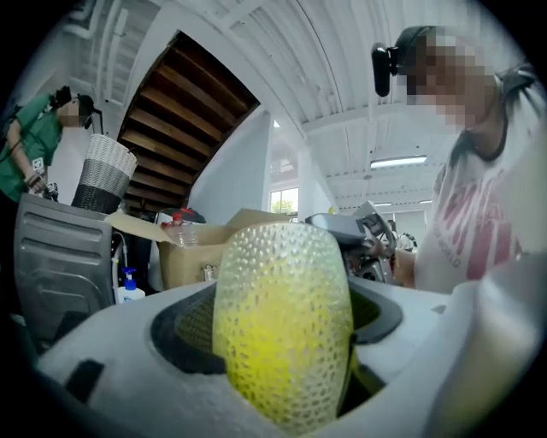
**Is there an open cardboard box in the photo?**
Yes, an open cardboard box is in the background.

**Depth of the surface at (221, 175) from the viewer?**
63.0 in

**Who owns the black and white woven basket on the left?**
I can't tell from the photo who owns the basket.

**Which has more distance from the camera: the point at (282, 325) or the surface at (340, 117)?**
The surface at (340, 117)

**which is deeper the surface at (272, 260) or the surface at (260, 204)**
The surface at (260, 204)

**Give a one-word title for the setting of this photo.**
Workshop

